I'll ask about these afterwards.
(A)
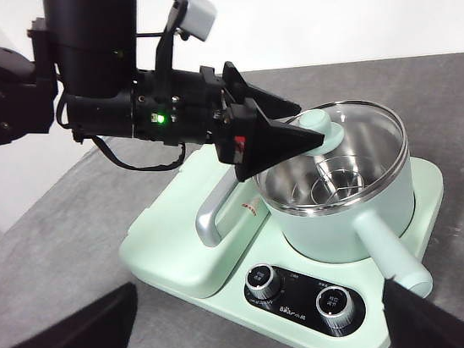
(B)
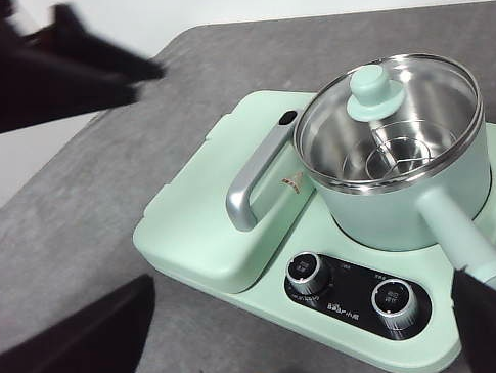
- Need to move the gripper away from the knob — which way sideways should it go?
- left
